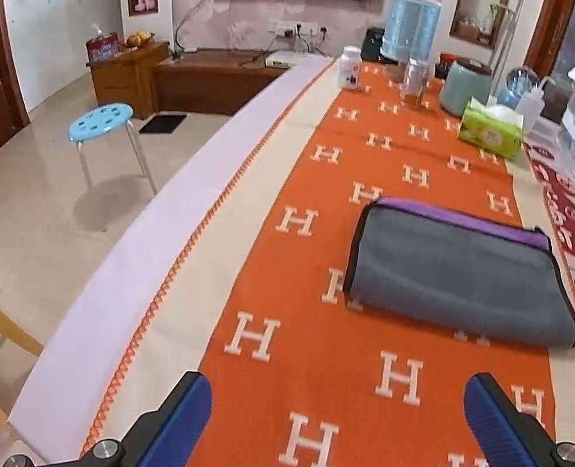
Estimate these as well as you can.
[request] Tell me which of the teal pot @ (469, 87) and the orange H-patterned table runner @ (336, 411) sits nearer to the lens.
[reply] The orange H-patterned table runner
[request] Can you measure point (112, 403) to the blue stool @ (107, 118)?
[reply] 55.4 inches
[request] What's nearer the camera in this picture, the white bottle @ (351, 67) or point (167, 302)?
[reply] Point (167, 302)
